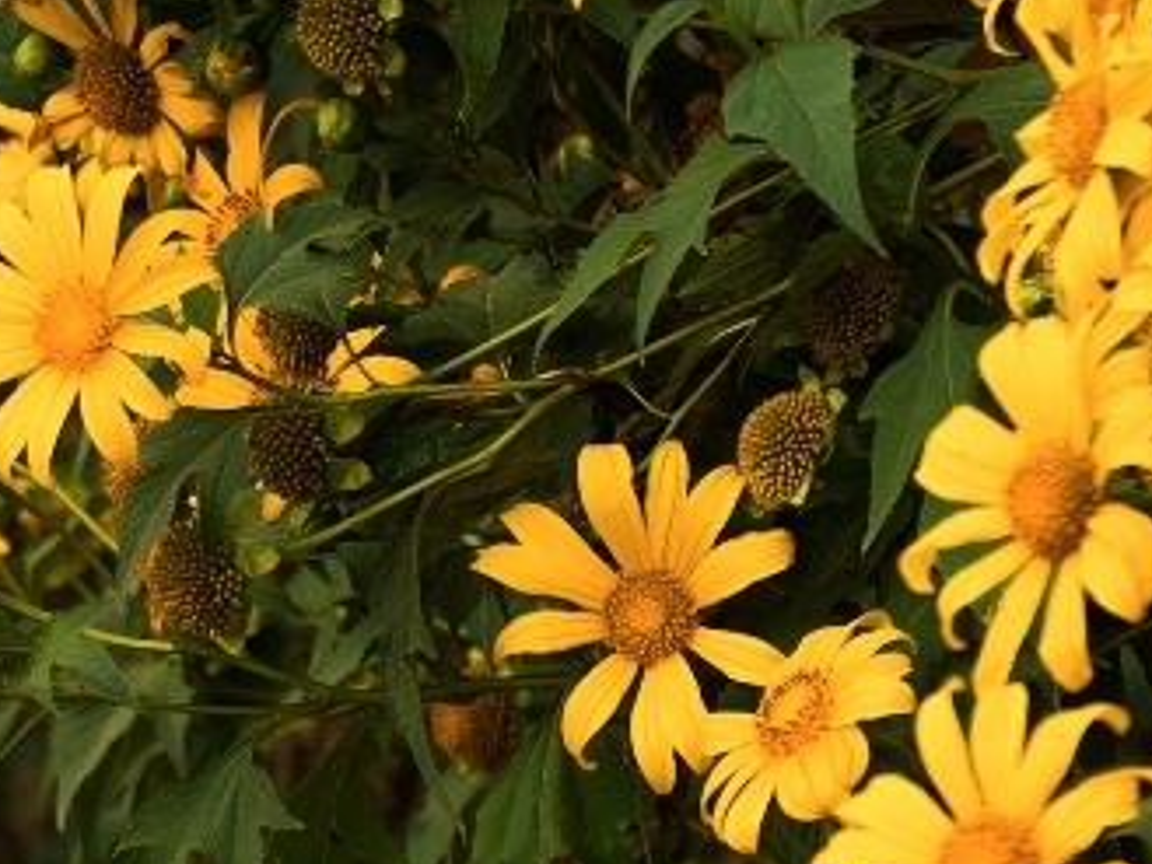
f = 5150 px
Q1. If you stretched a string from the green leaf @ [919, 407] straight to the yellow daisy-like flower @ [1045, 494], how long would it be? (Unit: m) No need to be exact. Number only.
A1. 0.09

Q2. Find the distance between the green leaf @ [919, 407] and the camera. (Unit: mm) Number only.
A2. 1469

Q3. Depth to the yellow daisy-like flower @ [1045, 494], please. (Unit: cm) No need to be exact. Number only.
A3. 138

